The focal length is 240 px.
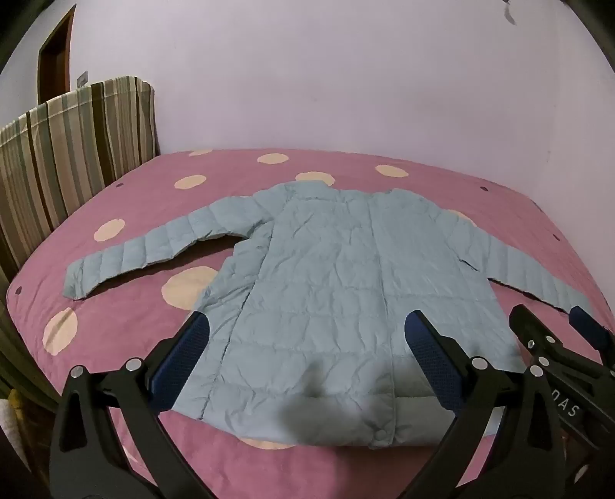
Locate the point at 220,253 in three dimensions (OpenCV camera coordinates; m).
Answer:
(-0.152, 0.006, 0.389)

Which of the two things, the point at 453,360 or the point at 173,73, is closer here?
the point at 453,360

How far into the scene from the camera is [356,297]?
298mm

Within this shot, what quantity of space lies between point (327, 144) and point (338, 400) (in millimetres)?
853

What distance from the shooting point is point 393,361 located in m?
0.223

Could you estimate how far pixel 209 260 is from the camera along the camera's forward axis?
0.373 meters

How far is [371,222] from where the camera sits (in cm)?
45.5

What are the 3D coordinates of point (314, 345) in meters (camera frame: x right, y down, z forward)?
(0.007, 0.104, 0.243)

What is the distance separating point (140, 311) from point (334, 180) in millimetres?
552

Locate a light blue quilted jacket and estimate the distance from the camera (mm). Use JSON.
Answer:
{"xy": [327, 276], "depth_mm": 329}

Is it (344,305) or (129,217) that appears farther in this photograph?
(129,217)

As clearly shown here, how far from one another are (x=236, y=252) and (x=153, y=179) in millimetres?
579

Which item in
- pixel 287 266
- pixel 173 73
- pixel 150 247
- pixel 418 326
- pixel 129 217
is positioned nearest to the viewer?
pixel 418 326

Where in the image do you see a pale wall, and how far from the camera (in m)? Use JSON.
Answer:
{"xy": [346, 77], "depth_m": 0.672}

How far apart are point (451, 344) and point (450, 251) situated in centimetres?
38.8

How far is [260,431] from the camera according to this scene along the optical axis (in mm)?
163

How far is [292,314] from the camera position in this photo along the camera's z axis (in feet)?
0.905

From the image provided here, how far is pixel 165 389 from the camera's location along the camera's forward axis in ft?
0.201

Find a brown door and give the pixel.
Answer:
[54,54]

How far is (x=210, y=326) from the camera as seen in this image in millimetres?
258
